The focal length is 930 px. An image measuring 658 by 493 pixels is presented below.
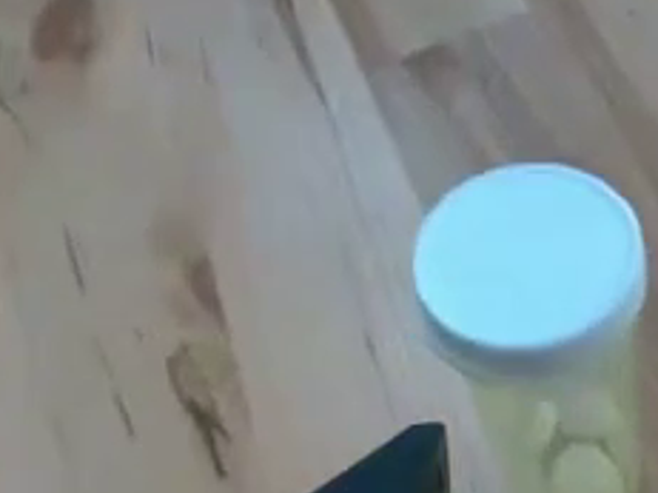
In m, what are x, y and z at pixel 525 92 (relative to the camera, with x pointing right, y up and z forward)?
(0.044, 0.035, 0.206)

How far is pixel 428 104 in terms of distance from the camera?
0.212 meters

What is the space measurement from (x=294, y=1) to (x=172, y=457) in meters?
0.126

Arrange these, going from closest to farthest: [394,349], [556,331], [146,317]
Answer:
[556,331], [394,349], [146,317]

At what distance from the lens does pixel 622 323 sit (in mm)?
98

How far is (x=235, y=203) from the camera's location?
0.210 m

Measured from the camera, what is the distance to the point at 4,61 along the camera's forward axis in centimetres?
26.6

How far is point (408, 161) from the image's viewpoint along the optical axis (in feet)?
0.667

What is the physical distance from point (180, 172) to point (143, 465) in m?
0.071

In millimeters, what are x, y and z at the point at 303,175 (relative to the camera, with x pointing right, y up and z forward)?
(-4, 15, 210)

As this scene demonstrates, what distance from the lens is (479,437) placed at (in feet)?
0.520

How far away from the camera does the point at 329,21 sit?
0.240 m

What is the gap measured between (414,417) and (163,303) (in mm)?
61

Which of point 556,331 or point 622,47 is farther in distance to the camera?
point 622,47

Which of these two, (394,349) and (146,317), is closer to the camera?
(394,349)

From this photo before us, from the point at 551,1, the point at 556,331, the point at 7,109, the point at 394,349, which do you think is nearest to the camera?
the point at 556,331

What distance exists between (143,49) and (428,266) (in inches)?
6.49

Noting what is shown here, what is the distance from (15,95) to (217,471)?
12.6cm

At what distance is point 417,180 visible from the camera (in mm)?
199

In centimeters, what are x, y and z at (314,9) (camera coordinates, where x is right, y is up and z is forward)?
(-0.2, 5.9, 24.4)

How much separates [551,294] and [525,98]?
0.114 m

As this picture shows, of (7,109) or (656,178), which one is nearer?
(656,178)

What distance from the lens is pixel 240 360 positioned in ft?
0.606
